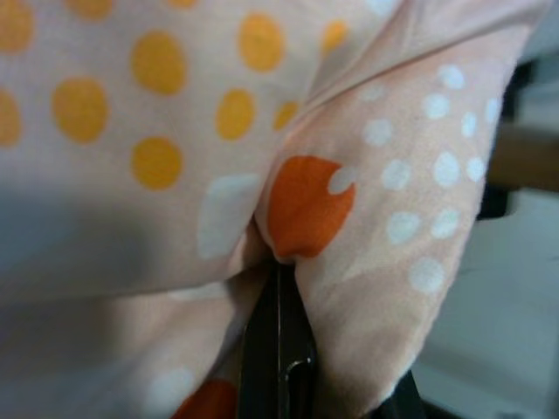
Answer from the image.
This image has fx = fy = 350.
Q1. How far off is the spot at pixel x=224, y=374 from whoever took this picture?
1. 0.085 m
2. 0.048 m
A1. 1

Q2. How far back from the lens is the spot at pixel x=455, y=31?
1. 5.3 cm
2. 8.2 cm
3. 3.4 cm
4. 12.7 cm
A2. 2

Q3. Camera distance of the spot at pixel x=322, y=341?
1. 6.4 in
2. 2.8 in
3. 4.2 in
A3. 2

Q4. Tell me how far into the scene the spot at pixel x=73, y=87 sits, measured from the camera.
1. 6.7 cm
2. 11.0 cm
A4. 1

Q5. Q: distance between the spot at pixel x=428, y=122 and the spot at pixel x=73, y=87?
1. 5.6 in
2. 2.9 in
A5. 2

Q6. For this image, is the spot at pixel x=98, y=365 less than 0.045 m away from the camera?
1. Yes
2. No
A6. 2

